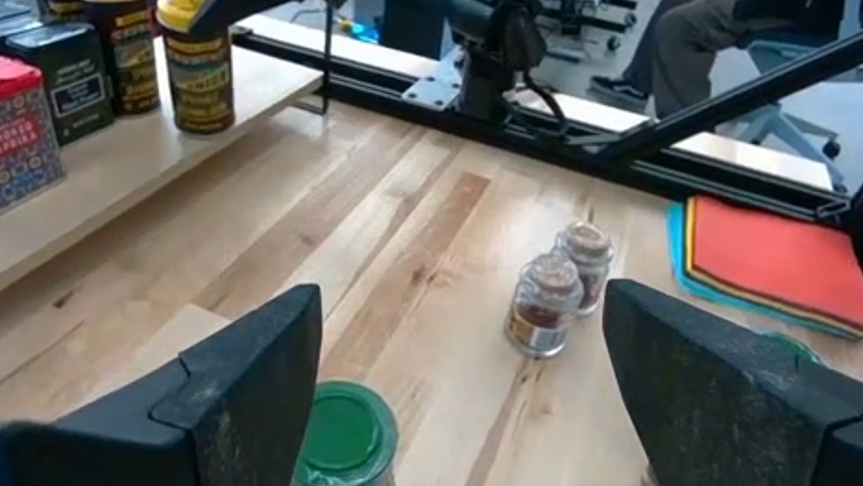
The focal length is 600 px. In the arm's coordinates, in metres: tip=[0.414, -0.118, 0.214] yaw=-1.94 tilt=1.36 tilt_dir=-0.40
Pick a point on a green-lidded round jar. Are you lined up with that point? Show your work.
Green-lidded round jar: pixel (342, 440)
Spot straight below the gripper: below the picture
Error right in the picture ≈ -0.017 m
Error up in the picture ≈ 0.050 m
Picture right, in the arm's axes = (cos(yaw), sin(yaw)) = (cos(-1.94), sin(-1.94)) = (-0.361, -0.933)
Picture up, in the arm's axes = (-sin(yaw), cos(yaw)) = (0.933, -0.361)
Move = error right * picture right + error up * picture up = -0.017 * (-0.361, -0.933) + 0.050 * (0.933, -0.361) = (0.053, -0.002) m
Target = tip + move = (0.414, -0.118) + (0.053, -0.002) = (0.467, -0.120) m
Length of the move = sqrt(0.053^2 + (-0.002)^2) = 0.053 m
Lined up (within 0.02 m)? 0.053 >= 0.02, so no
